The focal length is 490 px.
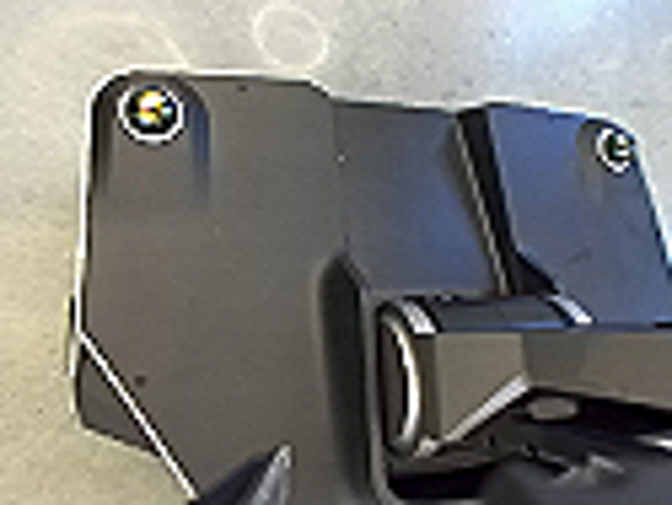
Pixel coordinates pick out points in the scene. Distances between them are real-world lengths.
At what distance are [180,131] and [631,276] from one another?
52.4 centimetres

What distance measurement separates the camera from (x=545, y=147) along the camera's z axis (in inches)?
22.89

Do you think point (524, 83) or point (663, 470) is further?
point (524, 83)

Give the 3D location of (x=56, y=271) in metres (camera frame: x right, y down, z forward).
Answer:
(-0.384, 0.026, 0.686)

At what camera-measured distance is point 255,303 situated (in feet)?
1.41

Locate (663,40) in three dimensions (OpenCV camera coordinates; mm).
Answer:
(768, -498, 1112)

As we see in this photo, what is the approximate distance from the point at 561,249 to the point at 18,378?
0.70 meters

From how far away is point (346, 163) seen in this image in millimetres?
539

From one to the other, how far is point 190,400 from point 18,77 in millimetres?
577

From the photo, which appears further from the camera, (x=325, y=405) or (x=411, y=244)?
(x=411, y=244)

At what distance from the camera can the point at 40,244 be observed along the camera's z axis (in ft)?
2.25

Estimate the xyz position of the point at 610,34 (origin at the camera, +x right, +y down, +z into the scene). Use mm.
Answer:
(610, -486, 1062)

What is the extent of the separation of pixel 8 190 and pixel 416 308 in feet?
1.98

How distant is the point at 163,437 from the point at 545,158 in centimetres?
50.2

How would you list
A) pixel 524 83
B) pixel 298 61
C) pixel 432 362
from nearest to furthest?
pixel 432 362, pixel 298 61, pixel 524 83

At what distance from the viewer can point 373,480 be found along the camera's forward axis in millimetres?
394

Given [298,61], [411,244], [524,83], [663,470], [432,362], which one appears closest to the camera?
[663,470]

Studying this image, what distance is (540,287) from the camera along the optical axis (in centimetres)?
52.2

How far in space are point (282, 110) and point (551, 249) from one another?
33.1 centimetres

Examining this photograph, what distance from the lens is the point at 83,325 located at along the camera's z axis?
0.40 metres

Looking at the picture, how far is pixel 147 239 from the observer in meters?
0.42

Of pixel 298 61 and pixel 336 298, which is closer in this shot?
pixel 336 298

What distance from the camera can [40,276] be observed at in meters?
0.68
